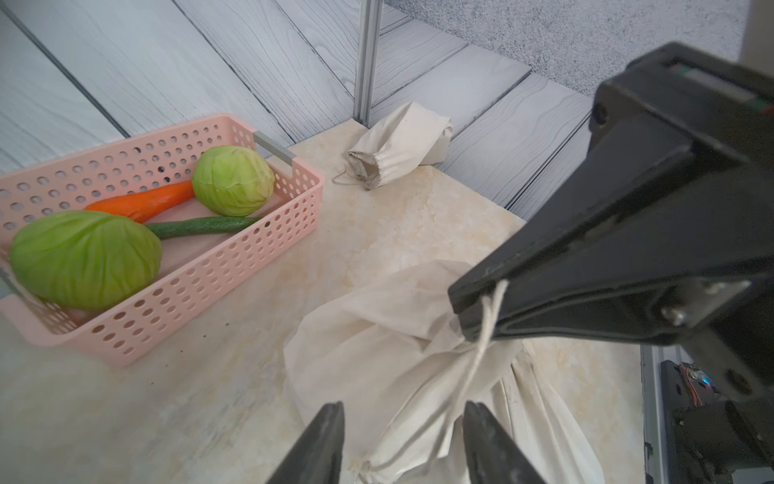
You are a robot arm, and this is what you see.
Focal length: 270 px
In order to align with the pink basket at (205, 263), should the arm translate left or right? left
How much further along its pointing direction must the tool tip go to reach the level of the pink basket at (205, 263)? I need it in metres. 0.172
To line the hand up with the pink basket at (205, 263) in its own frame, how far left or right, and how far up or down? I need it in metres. 0.188 to the left, 0.038 down
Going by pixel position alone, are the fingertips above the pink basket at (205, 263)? no
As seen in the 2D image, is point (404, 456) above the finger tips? no
